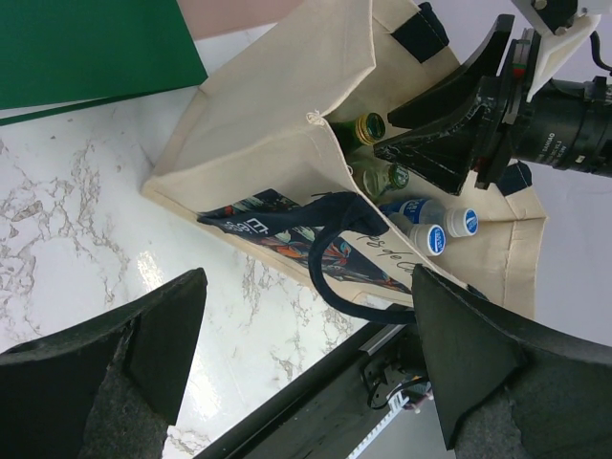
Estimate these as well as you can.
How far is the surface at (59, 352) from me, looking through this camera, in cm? 7.0 centimeters from the camera.
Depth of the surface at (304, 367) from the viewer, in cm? Somewhere near 50.4 centimeters.
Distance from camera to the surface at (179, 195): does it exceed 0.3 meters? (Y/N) Y.
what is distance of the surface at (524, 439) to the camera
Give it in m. Maybe 0.073 meters.
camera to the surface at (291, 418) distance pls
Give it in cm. That's 48.4 centimeters.
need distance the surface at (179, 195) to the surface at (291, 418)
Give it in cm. About 31.8 centimeters apart.
